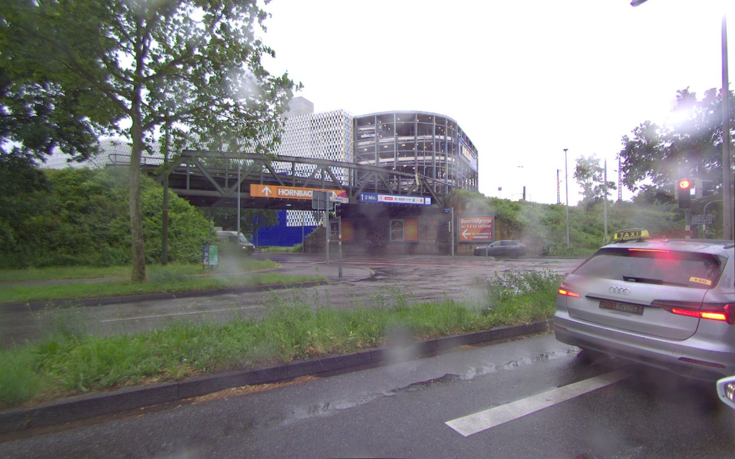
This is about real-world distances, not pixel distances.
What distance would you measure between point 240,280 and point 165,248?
38.6ft

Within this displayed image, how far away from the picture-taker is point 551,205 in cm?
4981

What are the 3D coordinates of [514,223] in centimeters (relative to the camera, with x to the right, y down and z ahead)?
(1495, -84, 3913)

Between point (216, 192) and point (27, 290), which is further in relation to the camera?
point (216, 192)

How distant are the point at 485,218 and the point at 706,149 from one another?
3428 cm

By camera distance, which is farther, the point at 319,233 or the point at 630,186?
the point at 630,186

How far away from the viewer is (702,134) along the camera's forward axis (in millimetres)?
47579

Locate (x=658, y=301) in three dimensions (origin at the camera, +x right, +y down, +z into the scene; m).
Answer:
(2.75, 0.64, 3.60)

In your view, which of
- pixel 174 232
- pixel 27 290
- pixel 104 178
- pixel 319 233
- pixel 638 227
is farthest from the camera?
pixel 638 227

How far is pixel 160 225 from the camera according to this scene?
774 inches

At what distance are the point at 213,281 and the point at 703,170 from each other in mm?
68440

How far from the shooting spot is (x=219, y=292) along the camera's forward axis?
11.4m

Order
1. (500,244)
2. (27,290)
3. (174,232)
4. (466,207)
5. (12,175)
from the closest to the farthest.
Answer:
(27,290), (12,175), (174,232), (500,244), (466,207)

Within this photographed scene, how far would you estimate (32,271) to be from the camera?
15.5 metres

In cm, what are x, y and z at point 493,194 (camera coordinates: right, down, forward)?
(1450, -425, 4437)

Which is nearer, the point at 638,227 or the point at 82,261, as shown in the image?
the point at 82,261

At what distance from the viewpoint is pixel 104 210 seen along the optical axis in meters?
22.6

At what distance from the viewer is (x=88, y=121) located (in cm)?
1529

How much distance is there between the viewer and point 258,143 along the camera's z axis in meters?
13.6

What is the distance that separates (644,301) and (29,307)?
39.2 ft

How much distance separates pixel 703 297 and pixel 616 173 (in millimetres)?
68888

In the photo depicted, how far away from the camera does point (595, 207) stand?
184 feet

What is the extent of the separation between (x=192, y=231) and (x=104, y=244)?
4952 millimetres
